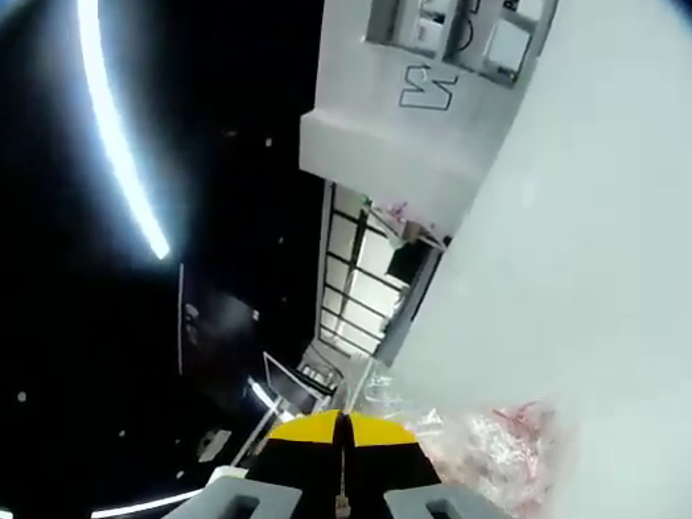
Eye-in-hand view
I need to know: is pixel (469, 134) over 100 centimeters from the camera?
yes

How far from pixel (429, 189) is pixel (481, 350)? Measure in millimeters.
Roughly 2591 millimeters.

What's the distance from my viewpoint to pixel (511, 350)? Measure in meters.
Depth: 0.188 meters.

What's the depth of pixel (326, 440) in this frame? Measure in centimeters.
About 7.7 centimeters from the camera.

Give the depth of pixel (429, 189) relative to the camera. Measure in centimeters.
Maybe 262.3 centimeters.

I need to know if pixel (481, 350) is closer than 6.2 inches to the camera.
no

